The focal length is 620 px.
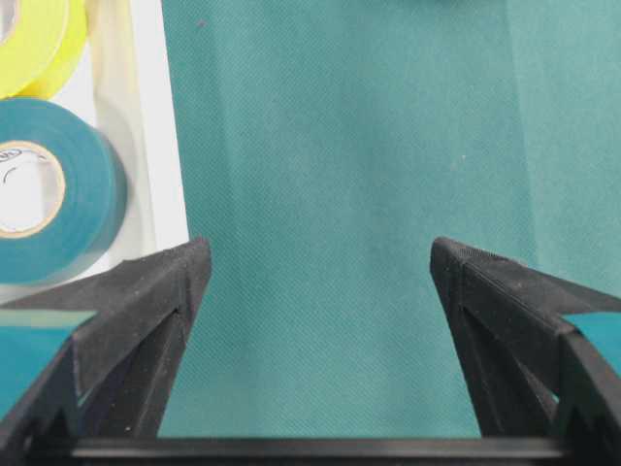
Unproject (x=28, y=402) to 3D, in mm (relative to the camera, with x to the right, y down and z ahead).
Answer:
(-40, 25, 90)

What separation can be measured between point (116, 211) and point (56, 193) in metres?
0.030

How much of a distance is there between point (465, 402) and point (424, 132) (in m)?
0.105

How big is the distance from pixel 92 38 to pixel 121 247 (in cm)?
8.8

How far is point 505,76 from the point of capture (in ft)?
0.808

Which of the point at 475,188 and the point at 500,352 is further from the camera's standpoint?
the point at 475,188

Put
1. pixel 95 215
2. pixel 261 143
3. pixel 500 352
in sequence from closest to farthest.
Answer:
pixel 500 352, pixel 95 215, pixel 261 143

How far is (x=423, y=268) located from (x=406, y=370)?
0.039 m

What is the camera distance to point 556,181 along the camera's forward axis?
240mm

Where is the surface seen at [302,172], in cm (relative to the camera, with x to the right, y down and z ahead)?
(0.0, -2.3, 24.5)

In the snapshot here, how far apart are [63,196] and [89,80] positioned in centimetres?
5.5

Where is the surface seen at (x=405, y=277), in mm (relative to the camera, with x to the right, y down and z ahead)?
(40, 18, 238)

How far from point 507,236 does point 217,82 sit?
0.131 m

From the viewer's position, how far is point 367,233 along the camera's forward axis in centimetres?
24.1

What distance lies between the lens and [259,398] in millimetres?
235

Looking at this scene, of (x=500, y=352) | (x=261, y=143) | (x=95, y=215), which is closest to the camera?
(x=500, y=352)

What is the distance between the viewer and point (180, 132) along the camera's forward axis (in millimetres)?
251

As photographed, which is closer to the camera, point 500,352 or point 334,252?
point 500,352

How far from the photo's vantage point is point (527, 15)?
249 millimetres

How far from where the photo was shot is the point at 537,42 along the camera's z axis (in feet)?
0.812

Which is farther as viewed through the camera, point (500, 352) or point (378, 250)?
point (378, 250)

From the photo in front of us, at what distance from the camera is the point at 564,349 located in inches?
3.49

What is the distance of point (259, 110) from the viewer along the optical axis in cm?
24.9
